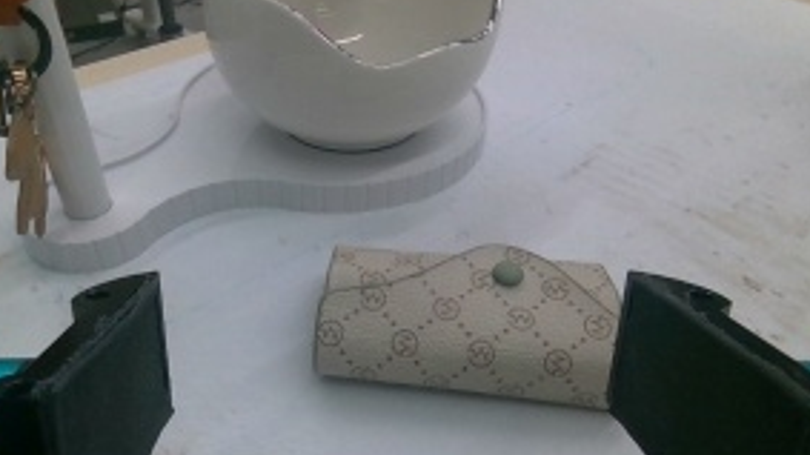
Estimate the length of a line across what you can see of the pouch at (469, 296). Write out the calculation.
Actual span ≈ 5.1 cm
Edge pixels: (458, 389), (475, 247)
Apparent span = √((475 - 458)² + (389 - 247)²) = 143 px
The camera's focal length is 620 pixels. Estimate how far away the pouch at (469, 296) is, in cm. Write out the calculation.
Depth = focal length · actual span / apparent span = 620 · 5.1 / 143 = 22.1 cm
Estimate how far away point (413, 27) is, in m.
0.32
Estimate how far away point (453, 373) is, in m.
0.20
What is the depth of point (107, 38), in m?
1.88
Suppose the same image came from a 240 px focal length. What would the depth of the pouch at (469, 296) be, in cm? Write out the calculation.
Depth = focal length · actual span / apparent span = 240 · 5.1 / 143 = 8.6 cm
